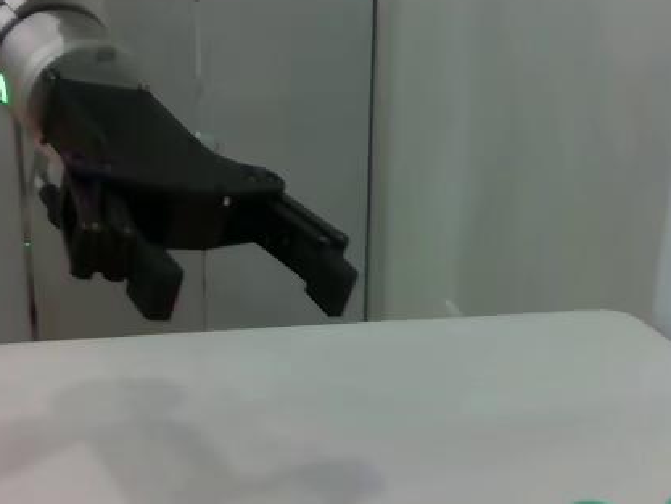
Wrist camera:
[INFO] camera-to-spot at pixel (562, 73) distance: 124.5 cm
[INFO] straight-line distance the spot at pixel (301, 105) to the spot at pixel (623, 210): 86.3 cm
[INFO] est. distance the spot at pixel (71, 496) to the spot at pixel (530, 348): 40.5 cm
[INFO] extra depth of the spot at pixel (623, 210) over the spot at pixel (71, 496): 53.5 cm
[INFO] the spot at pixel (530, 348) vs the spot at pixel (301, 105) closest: the spot at pixel (530, 348)
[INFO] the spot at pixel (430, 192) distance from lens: 168.1 cm
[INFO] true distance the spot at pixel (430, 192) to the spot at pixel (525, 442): 103.1 cm
